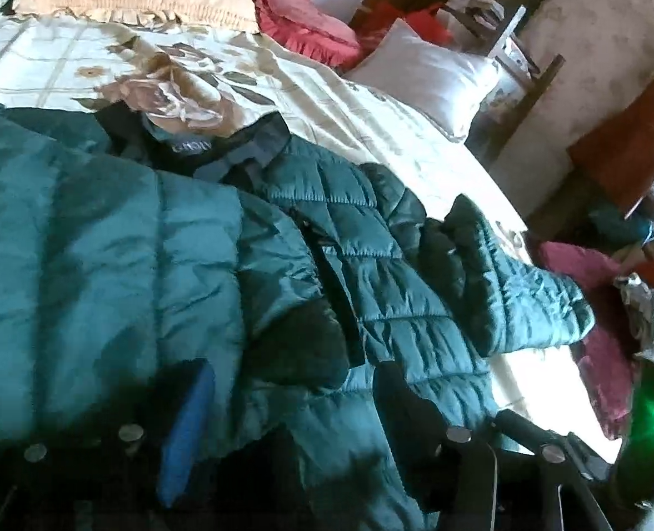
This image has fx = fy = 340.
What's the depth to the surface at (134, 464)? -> 5.5 centimeters.
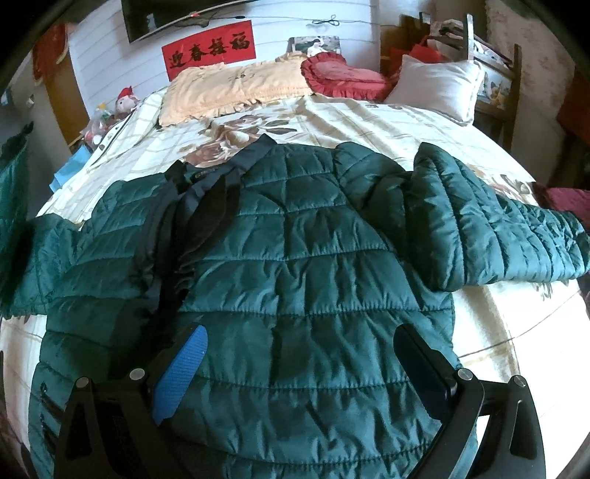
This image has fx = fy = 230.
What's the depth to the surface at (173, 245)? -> 18.7 centimeters.
